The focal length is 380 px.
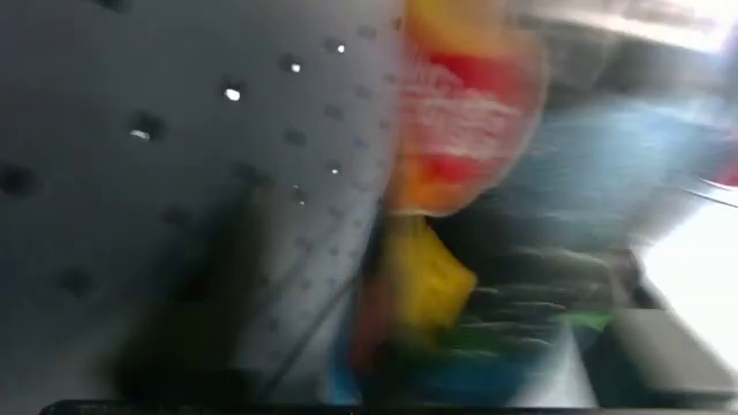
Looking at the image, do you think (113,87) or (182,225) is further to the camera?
(182,225)

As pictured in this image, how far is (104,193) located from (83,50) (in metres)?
0.024

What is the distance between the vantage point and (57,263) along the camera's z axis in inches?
2.46

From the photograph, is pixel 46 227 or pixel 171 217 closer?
pixel 46 227

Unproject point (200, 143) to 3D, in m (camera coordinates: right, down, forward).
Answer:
(-0.037, -0.015, 0.084)

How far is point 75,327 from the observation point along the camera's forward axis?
69 millimetres

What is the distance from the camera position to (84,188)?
6.3cm

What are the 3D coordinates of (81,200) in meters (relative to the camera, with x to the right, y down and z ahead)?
(-0.048, -0.002, 0.063)

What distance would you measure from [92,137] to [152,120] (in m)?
0.013

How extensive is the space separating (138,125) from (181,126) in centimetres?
1.0

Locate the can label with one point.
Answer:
(461, 127)

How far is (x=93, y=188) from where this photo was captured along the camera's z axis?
64mm

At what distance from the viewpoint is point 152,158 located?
0.239 ft

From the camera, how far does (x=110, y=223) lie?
0.069 m

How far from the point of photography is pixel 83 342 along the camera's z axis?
0.236 ft

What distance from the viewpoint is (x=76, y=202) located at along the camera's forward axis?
62mm
